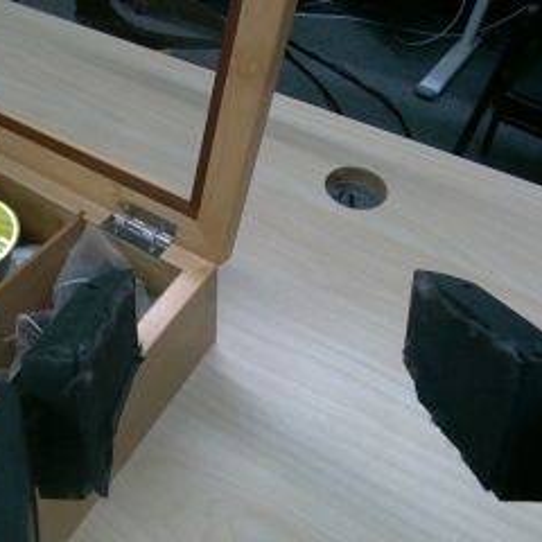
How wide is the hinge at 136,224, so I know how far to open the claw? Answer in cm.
The real width of the hinge at 136,224 is roughly 2 centimeters.
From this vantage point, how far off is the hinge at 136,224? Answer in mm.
In this image, the depth of the hinge at 136,224 is roughly 260 millimeters.
